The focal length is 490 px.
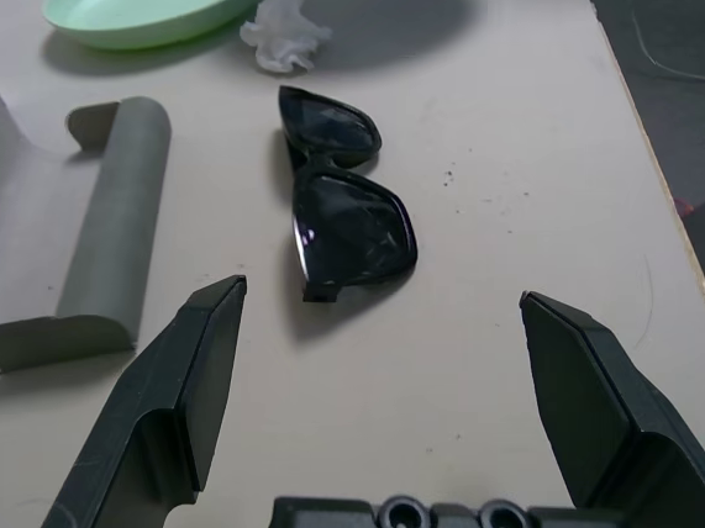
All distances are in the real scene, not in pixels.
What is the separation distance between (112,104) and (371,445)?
242 millimetres

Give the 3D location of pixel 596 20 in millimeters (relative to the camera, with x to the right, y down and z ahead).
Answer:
(173, -172, 349)

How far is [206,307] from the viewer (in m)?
0.100

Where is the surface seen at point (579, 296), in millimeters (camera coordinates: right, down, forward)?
(91, 13, 196)

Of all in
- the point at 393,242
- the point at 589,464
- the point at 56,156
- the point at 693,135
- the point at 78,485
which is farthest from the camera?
the point at 693,135

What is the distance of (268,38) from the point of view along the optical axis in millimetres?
347

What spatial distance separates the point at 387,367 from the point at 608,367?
0.331 ft

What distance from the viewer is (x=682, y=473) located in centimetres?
7.3

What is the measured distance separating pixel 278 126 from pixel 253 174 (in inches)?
1.81

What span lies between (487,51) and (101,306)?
28.9cm

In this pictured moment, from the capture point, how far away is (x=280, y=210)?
24.5 cm

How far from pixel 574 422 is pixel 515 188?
167 mm

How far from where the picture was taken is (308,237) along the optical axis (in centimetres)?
20.6

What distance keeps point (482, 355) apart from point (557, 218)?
8.4cm

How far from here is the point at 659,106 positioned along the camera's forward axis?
148.8 centimetres

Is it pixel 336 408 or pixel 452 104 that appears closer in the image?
pixel 336 408

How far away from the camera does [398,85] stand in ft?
1.030

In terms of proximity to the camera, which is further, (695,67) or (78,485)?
(695,67)

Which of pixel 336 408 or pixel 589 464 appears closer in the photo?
pixel 589 464

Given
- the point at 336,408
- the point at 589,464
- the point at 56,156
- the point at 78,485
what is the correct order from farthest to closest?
the point at 56,156 > the point at 336,408 > the point at 589,464 > the point at 78,485

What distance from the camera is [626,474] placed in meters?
0.082

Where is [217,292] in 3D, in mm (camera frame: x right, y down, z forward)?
(-30, 7, 108)

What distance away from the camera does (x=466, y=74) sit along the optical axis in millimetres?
316
